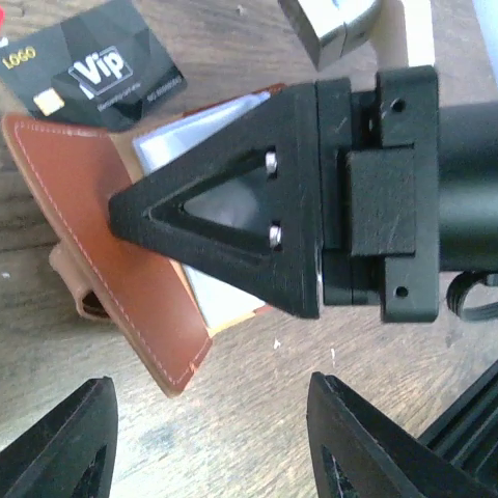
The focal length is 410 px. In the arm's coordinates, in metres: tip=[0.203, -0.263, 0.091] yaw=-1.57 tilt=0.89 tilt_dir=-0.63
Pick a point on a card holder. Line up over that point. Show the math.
Card holder: pixel (103, 228)
Where the gripper would land: (156, 392)
Error right in the image ≈ -0.010 m
Error up in the image ≈ 0.053 m
Image right, in the arm's axes = (cos(yaw), sin(yaw)) = (cos(-1.57), sin(-1.57)) = (0.001, -1.000)
Image up, in the arm's axes = (-sin(yaw), cos(yaw)) = (1.000, 0.001)
Move = error right × image right + error up × image up = -0.010 × (0.001, -1.000) + 0.053 × (1.000, 0.001) = (0.053, 0.010) m
New position = tip + move = (0.203, -0.263) + (0.053, 0.010) = (0.256, -0.253) m
Distance to move = √(0.053² + 0.010²) = 0.054 m
Lined up before moving (within 0.02 m)? 0.054 ≥ 0.02, so no
